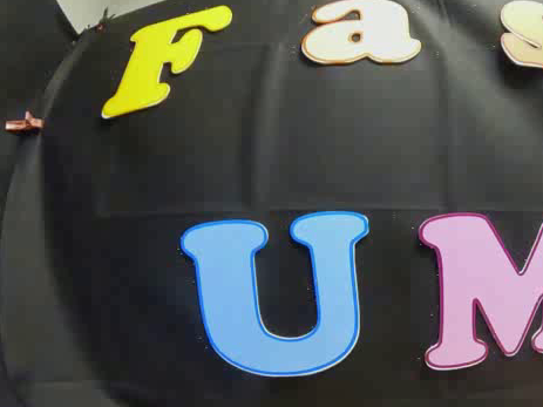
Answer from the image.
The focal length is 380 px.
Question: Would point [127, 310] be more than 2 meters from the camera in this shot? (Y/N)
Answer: N

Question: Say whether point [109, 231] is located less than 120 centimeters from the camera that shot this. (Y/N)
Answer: Y

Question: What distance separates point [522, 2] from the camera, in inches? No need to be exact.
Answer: 25 inches from the camera.

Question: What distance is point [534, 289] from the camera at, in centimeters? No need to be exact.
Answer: Looks like 52 centimeters.

